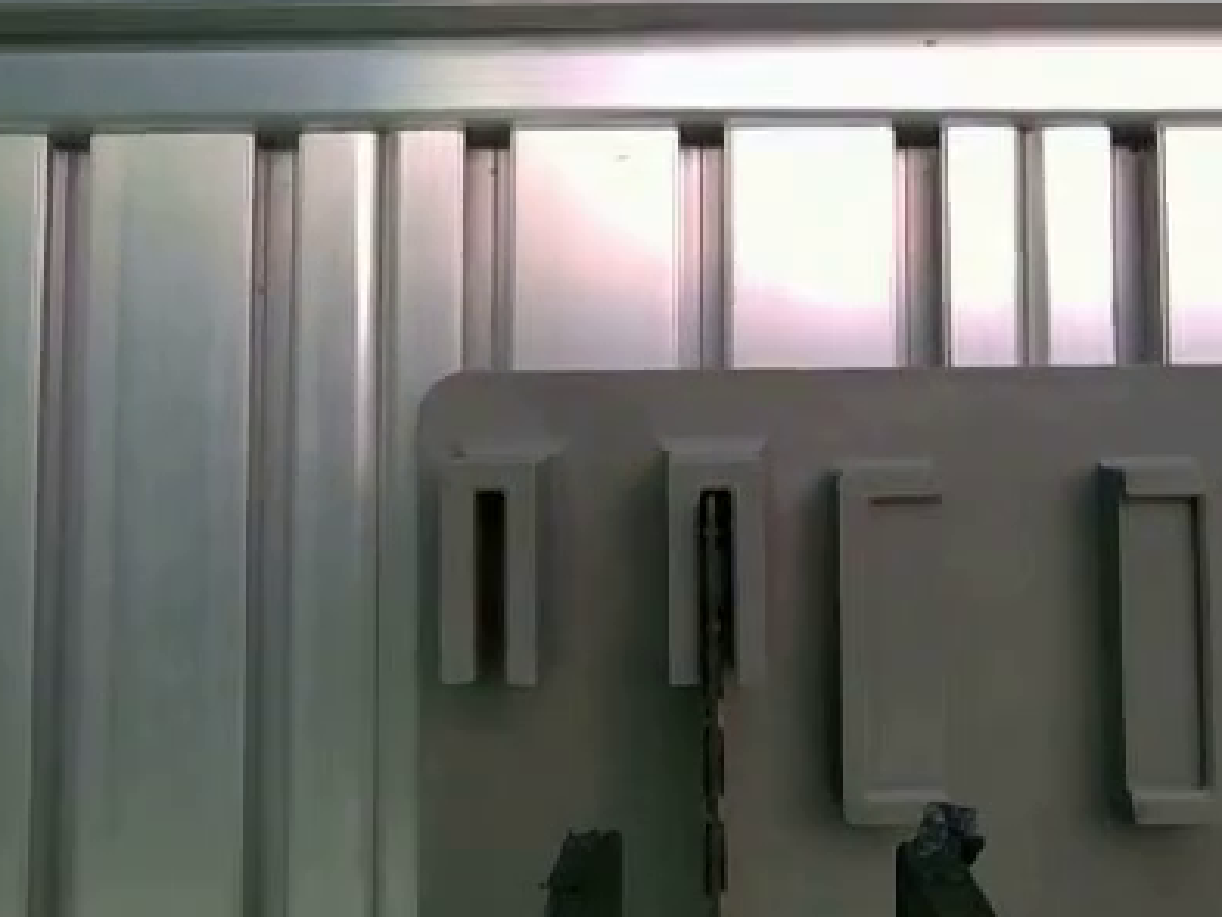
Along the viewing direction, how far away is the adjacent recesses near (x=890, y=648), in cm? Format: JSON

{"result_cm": 20.7}

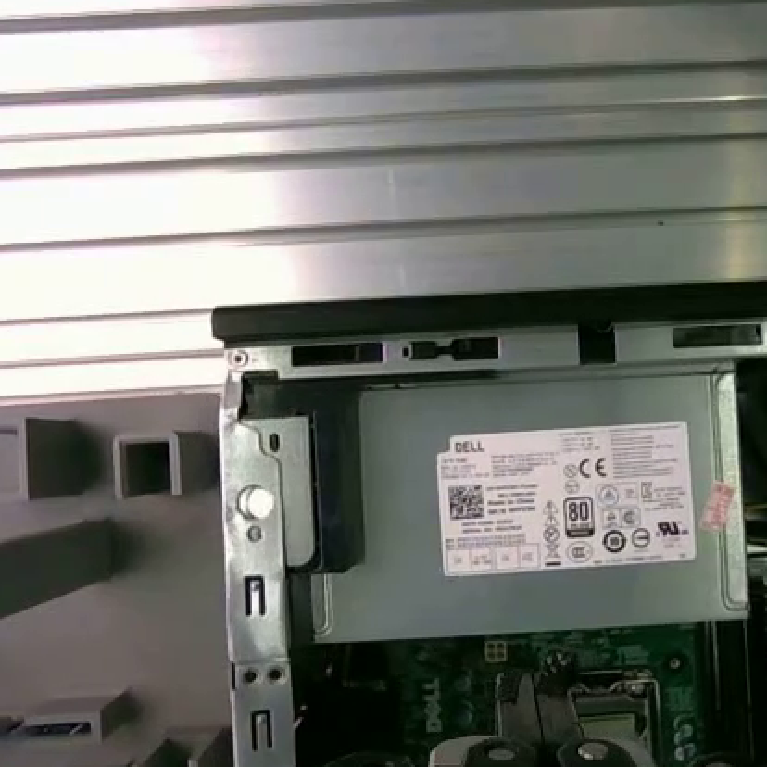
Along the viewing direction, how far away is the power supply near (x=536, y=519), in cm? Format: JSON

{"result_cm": 22.3}

